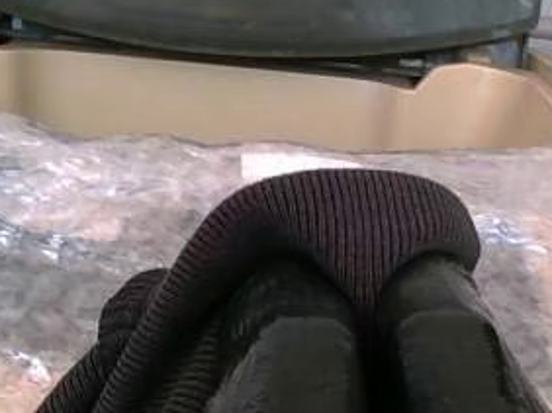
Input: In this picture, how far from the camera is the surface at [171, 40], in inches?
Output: 20.8in
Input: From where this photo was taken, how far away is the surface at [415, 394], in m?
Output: 0.065m
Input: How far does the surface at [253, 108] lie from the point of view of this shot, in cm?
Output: 54.2cm
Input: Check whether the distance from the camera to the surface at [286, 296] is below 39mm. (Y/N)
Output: N
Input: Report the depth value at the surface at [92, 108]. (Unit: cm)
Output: 54.1cm
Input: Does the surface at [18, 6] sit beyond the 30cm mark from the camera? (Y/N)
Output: Y
